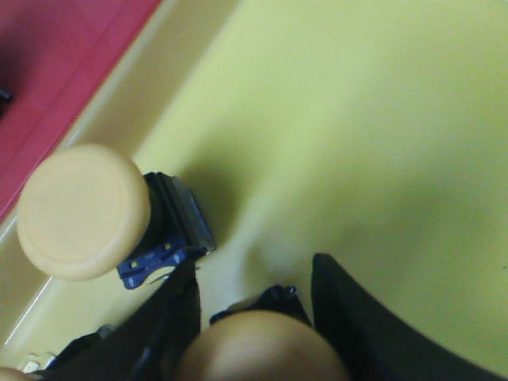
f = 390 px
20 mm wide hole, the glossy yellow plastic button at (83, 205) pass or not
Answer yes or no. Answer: No
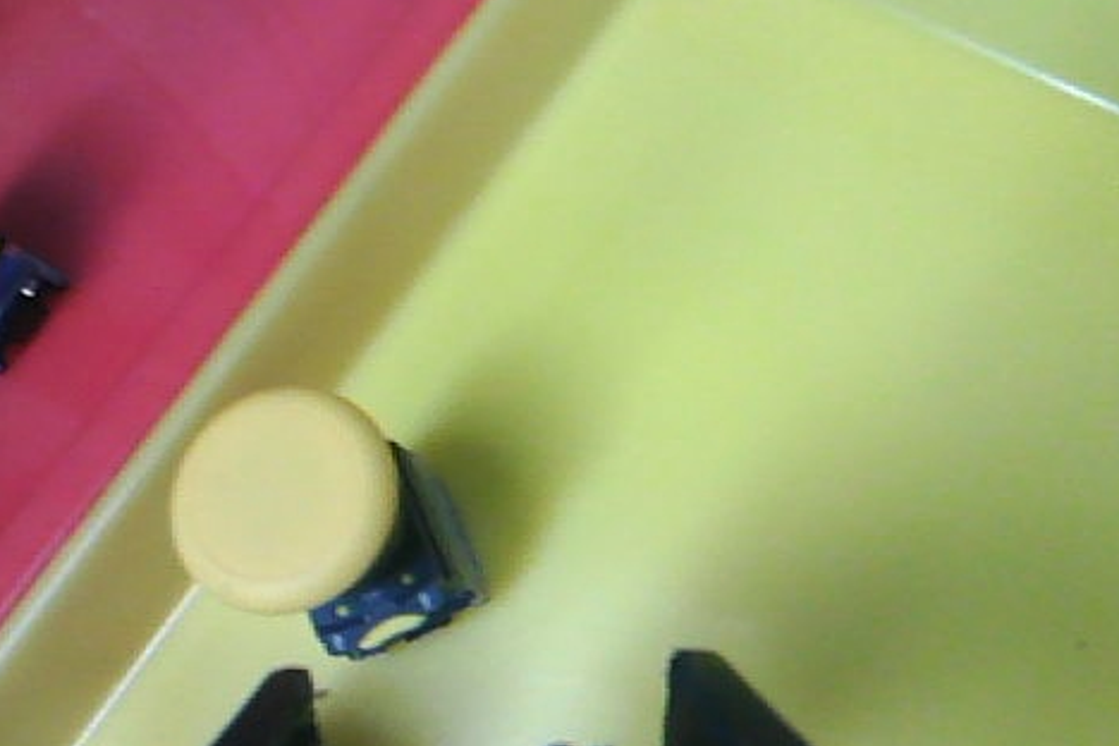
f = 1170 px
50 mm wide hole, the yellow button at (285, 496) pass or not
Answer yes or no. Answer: Yes
